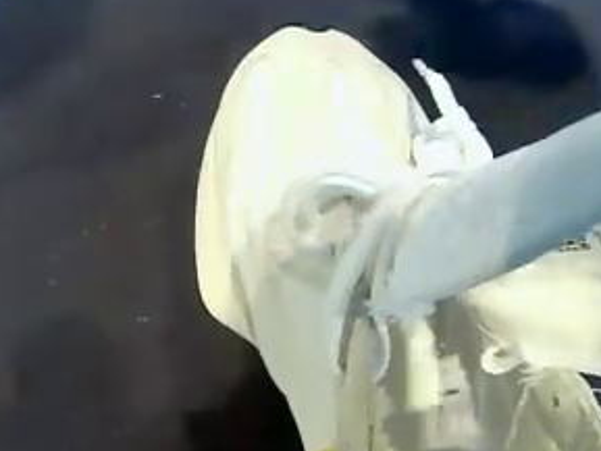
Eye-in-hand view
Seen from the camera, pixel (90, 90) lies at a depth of 26.8 cm.
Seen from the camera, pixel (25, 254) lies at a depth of 23.3 cm.
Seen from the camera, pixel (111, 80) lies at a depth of 26.9 cm.
